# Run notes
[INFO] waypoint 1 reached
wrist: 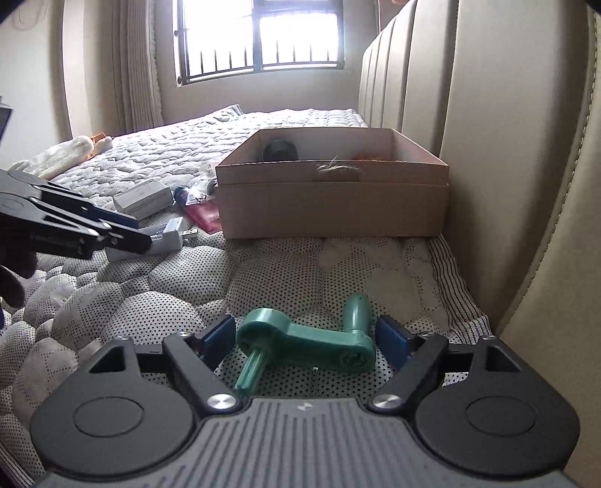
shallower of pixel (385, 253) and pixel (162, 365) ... Pixel (162, 365)
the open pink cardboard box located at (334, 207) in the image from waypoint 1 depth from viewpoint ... 22.7 cm
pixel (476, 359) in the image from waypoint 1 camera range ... 7.0 cm
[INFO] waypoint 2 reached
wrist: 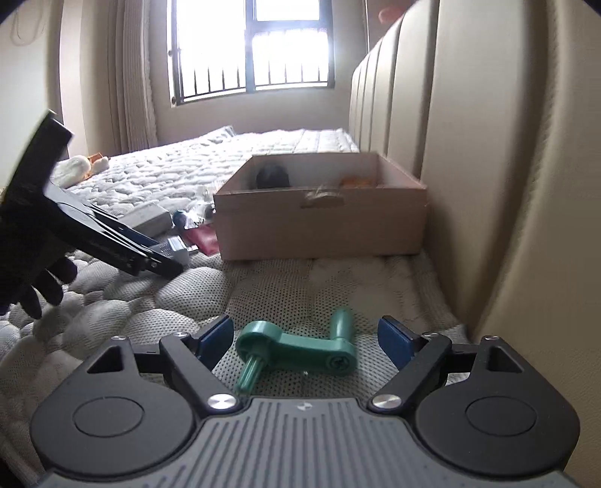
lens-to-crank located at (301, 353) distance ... 12.1 cm
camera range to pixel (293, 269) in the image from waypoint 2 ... 25.3 cm
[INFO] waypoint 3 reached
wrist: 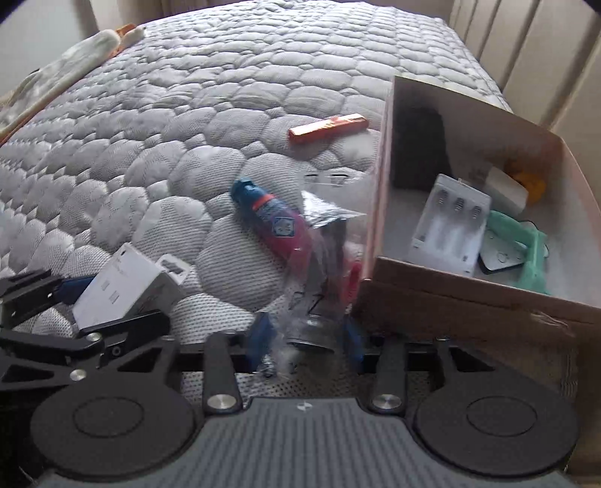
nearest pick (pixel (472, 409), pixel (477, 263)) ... Pixel (472, 409)
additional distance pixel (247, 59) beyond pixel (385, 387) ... 32.9 cm
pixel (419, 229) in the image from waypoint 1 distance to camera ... 23.3 cm
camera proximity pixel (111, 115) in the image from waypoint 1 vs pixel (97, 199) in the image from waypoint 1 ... Pixel (97, 199) in the image from waypoint 1
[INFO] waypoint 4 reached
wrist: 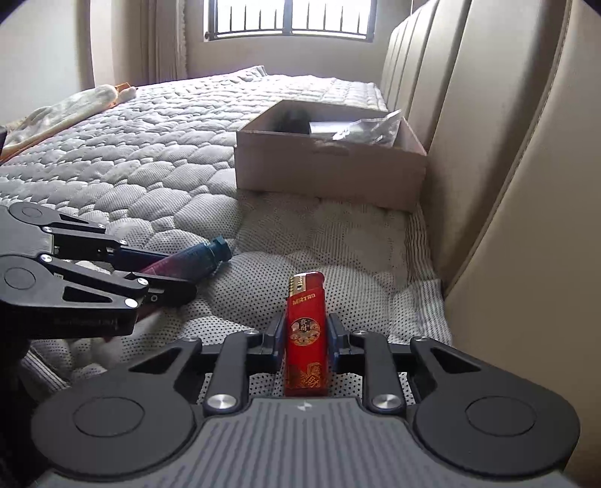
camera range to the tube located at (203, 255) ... 19.6 cm
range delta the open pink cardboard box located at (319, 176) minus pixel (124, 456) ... 24.4 cm
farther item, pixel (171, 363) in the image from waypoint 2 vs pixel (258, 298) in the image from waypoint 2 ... Pixel (258, 298) in the image from waypoint 2
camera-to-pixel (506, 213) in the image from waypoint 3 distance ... 19.5 cm
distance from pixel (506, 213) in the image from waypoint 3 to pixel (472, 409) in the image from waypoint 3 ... 21.2 cm
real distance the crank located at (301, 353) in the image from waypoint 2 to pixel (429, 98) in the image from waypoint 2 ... 28.6 cm
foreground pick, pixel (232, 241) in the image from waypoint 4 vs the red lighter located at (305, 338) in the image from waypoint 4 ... The red lighter located at (305, 338) in the image from waypoint 4
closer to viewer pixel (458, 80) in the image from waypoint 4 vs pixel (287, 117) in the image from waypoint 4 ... Pixel (458, 80) in the image from waypoint 4
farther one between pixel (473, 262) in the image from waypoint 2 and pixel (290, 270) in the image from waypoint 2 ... Pixel (290, 270) in the image from waypoint 2
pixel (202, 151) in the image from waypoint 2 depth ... 92.1 cm
